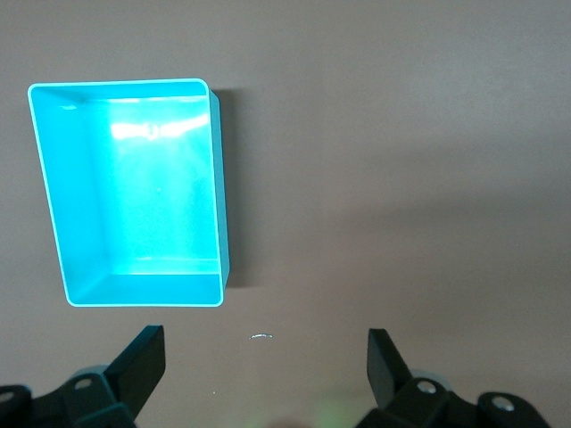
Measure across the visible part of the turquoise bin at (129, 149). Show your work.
Physical size ≈ 32.4 cm
Edges: (122, 81), (137, 305)
Size in pixels = √((137 - 122)² + (305 - 81)²) = 225 px
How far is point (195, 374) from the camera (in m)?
0.665
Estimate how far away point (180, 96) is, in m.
0.542
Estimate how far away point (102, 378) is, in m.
0.111
